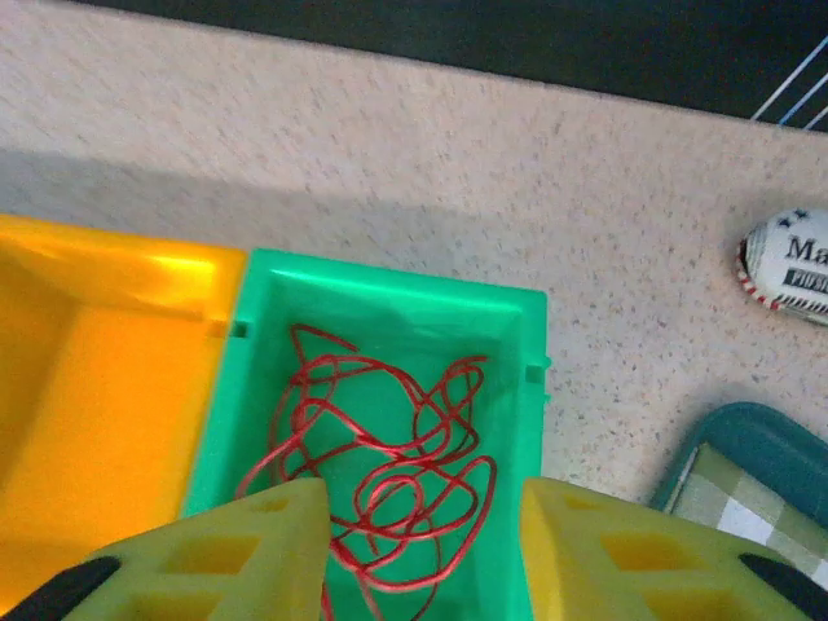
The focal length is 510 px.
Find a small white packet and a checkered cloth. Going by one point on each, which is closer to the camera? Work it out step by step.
Small white packet: at (789, 265), depth ≈ 26.9 cm
Checkered cloth: at (745, 510), depth ≈ 23.9 cm
Depths: 23.9 < 26.9
Closer to the camera: checkered cloth
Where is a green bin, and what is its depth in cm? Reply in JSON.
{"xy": [390, 277], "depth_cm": 20.2}
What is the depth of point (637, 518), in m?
0.072
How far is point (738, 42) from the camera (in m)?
0.295
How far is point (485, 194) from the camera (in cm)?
31.1
